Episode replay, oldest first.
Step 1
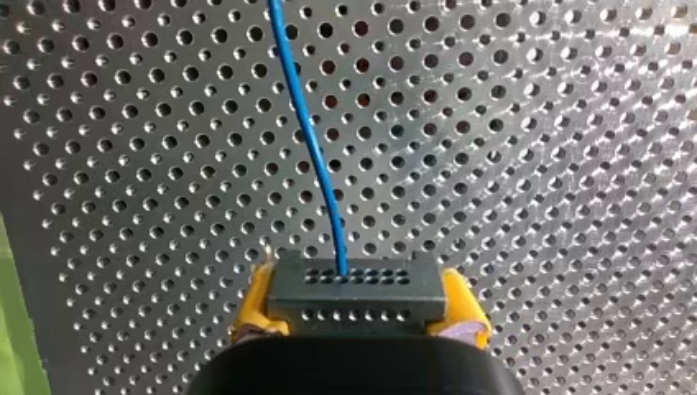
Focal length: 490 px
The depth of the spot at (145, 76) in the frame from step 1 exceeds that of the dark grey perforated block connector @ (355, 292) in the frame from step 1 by 18 centimetres.
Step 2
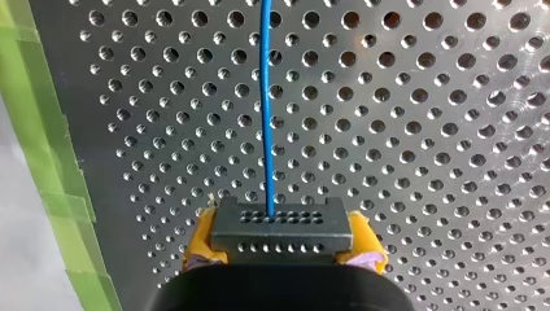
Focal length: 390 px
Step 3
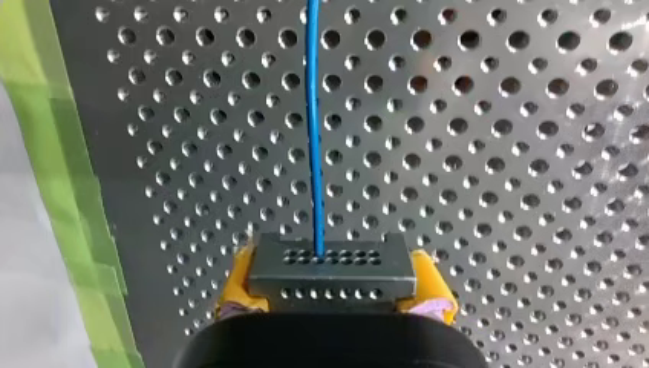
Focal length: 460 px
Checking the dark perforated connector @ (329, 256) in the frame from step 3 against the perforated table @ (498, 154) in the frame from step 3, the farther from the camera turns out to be the perforated table.
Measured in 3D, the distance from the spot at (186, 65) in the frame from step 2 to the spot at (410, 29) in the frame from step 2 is 12 centimetres.
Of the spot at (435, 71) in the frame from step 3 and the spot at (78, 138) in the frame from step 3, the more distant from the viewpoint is the spot at (78, 138) in the frame from step 3.
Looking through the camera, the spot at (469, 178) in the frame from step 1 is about 32 centimetres away.
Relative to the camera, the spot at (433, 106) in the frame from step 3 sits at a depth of 22 centimetres.
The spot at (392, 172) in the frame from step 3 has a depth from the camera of 24 centimetres.
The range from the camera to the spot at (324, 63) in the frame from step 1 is 29 centimetres.
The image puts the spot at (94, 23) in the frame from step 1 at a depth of 28 centimetres.
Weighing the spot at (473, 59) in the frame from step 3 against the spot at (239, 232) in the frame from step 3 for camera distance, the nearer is the spot at (473, 59) in the frame from step 3.
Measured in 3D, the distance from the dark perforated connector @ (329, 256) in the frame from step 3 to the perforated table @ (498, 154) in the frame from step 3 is 14 centimetres.
